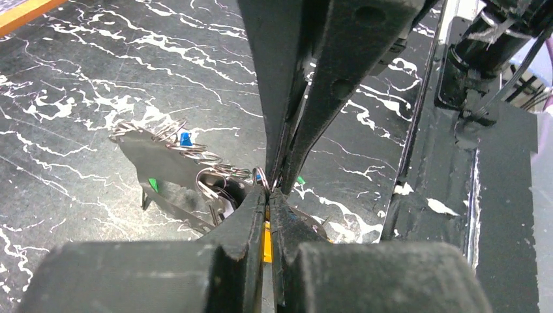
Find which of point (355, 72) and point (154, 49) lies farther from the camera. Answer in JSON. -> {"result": "point (154, 49)"}
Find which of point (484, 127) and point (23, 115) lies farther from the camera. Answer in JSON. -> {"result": "point (484, 127)"}
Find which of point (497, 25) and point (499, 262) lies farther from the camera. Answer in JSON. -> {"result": "point (497, 25)"}
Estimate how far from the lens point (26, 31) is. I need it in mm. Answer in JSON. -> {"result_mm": 323}
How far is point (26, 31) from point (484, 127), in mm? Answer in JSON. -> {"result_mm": 534}
